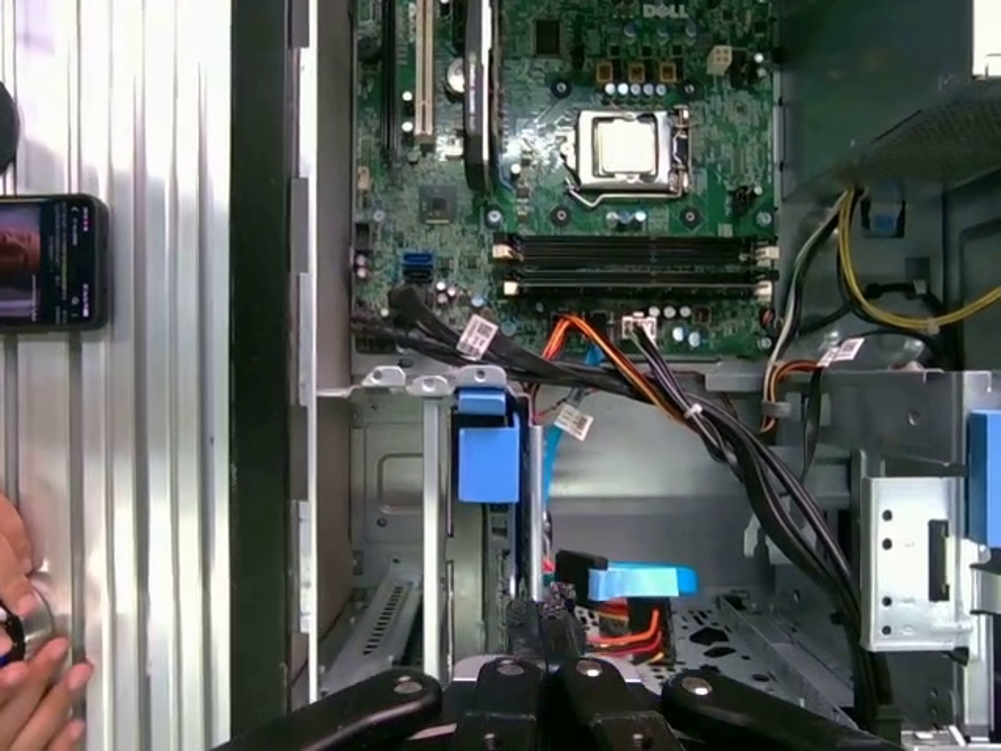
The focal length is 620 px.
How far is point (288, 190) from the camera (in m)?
0.202
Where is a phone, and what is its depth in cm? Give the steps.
Pixel: (53, 235)
Edges: (53, 196), (53, 330)
Apparent size = 330 - 196 = 134 px
True size ≈ 7.9 cm
Depth = focal length × true size / apparent size = 620 × 7.9 / 134 = 36.6 cm
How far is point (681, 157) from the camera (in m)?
0.357
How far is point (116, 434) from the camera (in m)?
0.373
